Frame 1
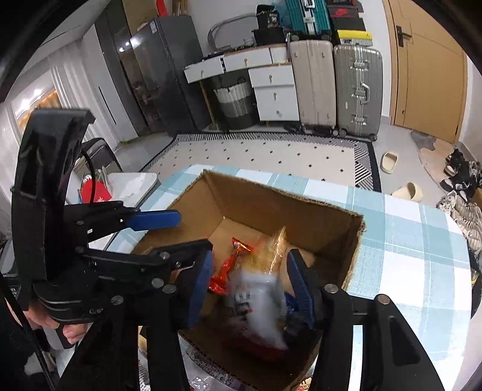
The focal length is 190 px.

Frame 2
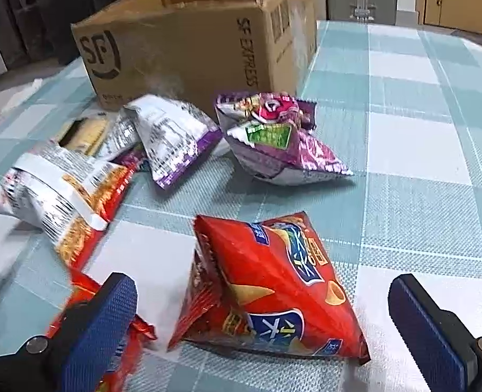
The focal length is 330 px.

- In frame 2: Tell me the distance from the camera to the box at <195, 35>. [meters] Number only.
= 0.224
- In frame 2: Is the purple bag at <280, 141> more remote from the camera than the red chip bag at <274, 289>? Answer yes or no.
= Yes.
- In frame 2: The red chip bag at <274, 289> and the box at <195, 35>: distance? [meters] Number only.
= 0.195
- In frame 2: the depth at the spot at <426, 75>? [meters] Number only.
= 0.311
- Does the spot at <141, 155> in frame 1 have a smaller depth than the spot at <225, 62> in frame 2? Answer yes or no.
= No.
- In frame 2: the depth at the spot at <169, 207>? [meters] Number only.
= 0.223
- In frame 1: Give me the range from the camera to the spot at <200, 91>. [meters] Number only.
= 1.754
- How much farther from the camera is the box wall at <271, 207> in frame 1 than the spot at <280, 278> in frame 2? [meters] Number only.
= 0.100
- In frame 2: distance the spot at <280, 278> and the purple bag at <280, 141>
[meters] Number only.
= 0.092
